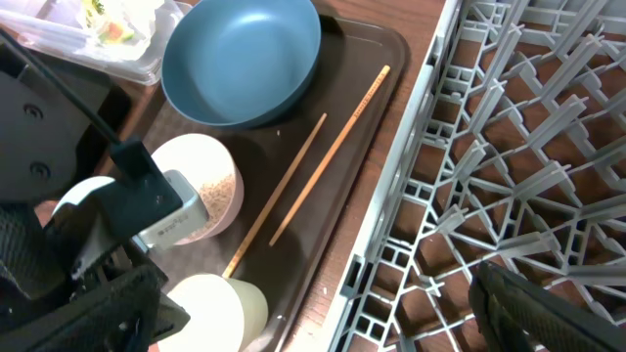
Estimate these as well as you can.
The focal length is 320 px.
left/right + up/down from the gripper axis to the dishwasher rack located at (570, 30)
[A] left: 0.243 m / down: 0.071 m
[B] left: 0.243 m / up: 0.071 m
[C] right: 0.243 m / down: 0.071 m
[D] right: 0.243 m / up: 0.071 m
[D]
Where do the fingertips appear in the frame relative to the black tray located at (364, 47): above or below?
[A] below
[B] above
[A]
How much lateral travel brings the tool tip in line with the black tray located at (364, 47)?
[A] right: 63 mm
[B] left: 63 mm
[A]
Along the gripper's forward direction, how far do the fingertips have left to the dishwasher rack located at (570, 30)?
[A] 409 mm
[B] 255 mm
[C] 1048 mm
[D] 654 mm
[B]
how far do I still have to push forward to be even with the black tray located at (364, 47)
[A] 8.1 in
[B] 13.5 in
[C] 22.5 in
[B]
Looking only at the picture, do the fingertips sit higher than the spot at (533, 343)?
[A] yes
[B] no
[A]
